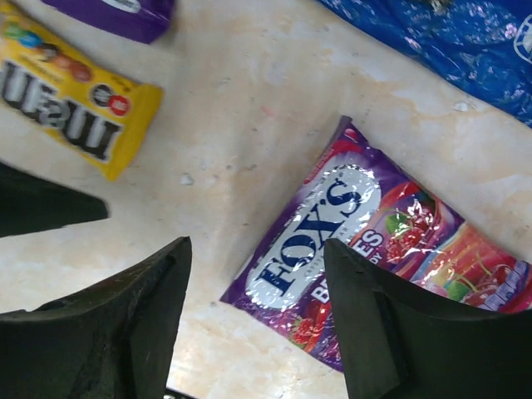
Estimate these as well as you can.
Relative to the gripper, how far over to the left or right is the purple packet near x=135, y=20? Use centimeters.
left by 6.8 cm
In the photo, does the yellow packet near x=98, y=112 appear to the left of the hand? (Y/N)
Y
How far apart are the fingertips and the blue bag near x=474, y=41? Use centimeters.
14.4 cm
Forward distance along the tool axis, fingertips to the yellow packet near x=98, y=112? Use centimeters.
7.6 cm
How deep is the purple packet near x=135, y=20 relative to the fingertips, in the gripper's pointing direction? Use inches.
4.4 in
